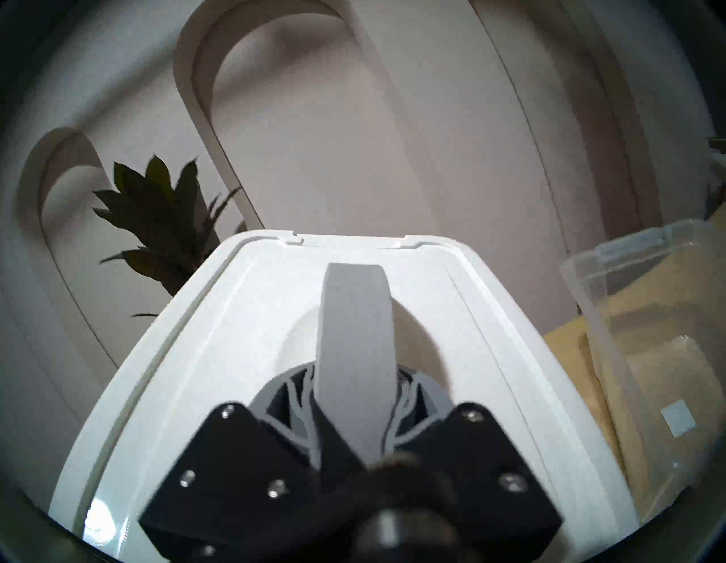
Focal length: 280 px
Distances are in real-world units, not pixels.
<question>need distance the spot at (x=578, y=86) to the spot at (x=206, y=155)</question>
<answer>1.99 m</answer>
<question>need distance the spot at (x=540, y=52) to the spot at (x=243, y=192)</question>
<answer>1.76 m</answer>
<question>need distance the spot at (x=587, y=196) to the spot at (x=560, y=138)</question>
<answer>0.38 m</answer>
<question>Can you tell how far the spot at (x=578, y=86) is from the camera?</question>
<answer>1.26 m</answer>
